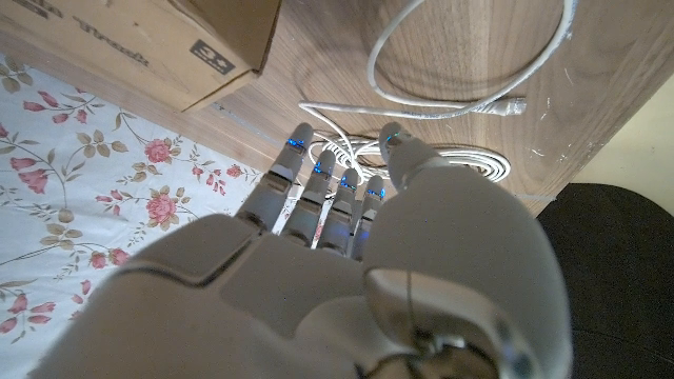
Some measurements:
In this picture, how far from the camera is the point at (x=608, y=37) (inches)? Number only.
Answer:
5.8
how far apart the point at (x=140, y=120) and the point at (x=608, y=37)
Give it in inches. Number only.
Answer:
26.7
Give me the depth of the point at (x=568, y=36). Give it in inches. Number only.
Answer:
6.0
Could you check if the point at (x=489, y=32) is closer to the camera than 4 in?
Answer:
no
What's the distance to the point at (x=544, y=22) from the camera position (inches)? Number only.
Answer:
5.8
Quick one: the point at (x=575, y=151) or the point at (x=142, y=28), which is farther out from the camera?
Answer:
point at (x=575, y=151)
